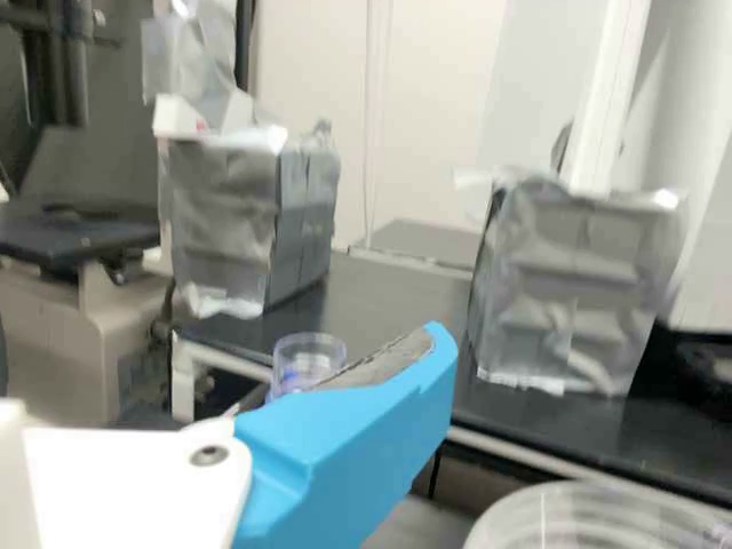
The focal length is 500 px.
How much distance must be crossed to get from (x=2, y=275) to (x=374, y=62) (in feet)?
2.69

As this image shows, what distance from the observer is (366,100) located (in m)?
1.07

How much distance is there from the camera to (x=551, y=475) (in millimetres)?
246

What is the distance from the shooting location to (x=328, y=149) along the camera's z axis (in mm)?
391

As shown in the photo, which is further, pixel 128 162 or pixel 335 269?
pixel 128 162

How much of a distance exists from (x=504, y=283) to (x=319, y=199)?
0.17 metres

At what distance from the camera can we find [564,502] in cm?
16.5

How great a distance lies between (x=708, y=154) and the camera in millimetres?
274

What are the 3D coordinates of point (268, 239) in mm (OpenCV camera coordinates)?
(-70, -23, 340)

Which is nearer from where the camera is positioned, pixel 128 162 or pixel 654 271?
pixel 654 271

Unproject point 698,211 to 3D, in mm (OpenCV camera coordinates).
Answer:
(181, -35, 278)

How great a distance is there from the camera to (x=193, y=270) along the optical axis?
1.207ft

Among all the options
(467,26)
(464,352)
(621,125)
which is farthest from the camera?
(467,26)

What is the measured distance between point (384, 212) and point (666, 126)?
0.82 meters

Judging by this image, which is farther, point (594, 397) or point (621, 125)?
point (594, 397)

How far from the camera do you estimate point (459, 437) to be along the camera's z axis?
0.834ft

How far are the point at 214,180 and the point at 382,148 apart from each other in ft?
2.55

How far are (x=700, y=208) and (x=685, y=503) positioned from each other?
15.4cm

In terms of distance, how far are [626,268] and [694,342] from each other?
76 mm

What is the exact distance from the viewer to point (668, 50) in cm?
30.8

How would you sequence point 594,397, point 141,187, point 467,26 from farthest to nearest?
point 141,187 → point 467,26 → point 594,397

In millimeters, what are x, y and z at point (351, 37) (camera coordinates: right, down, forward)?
(-40, -496, 1050)

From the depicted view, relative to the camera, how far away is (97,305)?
1.327 feet
